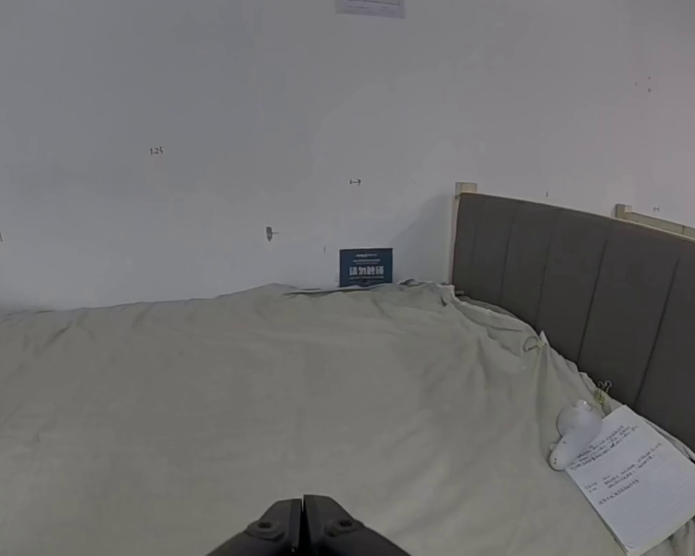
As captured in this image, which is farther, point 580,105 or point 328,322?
point 580,105

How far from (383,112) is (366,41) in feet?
0.802

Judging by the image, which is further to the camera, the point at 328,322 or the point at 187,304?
the point at 187,304

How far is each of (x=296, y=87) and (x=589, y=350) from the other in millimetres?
1051

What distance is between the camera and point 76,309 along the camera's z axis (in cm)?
107.9

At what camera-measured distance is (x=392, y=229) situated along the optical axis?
1301 millimetres

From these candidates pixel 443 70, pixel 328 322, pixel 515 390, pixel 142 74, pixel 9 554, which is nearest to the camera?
pixel 9 554

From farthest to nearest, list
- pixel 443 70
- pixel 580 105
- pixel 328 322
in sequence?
pixel 580 105, pixel 443 70, pixel 328 322

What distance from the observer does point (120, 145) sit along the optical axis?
3.451ft

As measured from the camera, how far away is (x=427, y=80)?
1198 mm

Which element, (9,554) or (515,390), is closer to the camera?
(9,554)

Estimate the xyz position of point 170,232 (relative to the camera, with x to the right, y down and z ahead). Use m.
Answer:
(-0.554, -0.156, 1.152)

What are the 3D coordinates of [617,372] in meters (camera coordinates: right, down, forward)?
(0.454, 0.139, 0.544)

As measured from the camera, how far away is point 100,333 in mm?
843

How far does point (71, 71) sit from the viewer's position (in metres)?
0.947

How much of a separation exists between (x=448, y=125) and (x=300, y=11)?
603 mm

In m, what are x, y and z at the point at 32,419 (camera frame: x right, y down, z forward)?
(-0.523, 0.221, 0.475)

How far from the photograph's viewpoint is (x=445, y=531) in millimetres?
360

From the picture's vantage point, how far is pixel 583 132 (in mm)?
1353

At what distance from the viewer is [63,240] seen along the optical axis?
1.072 meters

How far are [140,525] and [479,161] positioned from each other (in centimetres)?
137.5

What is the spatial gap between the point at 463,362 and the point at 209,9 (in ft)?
3.998

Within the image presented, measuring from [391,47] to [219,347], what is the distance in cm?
105.6
